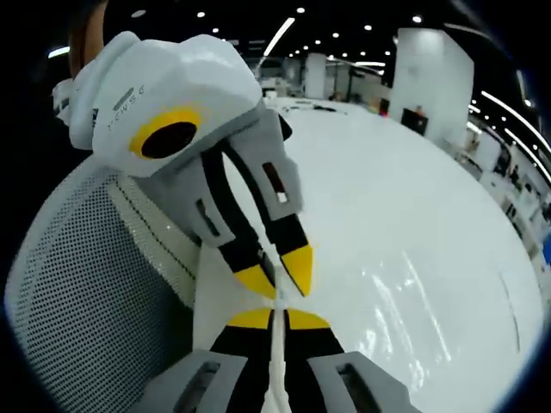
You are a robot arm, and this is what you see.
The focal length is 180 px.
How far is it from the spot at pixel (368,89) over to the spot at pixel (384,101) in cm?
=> 197
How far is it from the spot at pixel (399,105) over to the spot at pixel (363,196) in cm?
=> 289
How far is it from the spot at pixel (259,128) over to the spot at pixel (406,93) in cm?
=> 305
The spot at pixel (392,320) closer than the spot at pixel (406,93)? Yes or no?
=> Yes.
